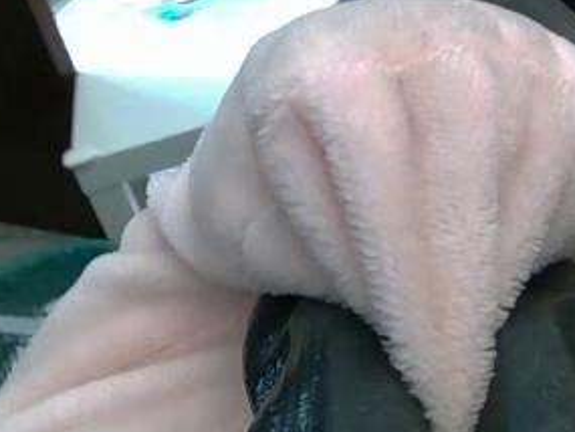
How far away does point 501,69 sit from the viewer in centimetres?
7.7

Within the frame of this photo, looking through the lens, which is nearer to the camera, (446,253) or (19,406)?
(446,253)

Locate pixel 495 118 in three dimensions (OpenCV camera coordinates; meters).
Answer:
(0.019, -0.009, 0.074)

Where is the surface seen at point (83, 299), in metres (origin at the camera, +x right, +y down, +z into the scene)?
(-0.031, 0.013, 0.127)

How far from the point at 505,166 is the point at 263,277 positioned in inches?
1.07

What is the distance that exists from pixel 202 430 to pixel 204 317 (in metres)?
0.016

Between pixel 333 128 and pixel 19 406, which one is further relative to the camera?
pixel 19 406

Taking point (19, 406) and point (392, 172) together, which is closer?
point (392, 172)

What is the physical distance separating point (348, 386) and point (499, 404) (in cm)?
1.2

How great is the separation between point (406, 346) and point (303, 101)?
0.079ft

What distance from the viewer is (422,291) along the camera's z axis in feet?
0.221

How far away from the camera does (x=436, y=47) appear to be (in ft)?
0.254

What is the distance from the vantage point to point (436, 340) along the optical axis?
6.6 centimetres

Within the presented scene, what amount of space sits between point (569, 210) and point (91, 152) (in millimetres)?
1062

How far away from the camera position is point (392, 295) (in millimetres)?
68

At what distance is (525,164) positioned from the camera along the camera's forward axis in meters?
0.075

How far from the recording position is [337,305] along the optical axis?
7.5cm

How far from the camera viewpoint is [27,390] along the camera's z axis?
12.2 centimetres

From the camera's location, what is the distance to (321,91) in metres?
0.074

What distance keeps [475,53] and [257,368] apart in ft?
0.125

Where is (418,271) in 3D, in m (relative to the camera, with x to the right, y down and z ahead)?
(0.011, 0.005, 0.068)
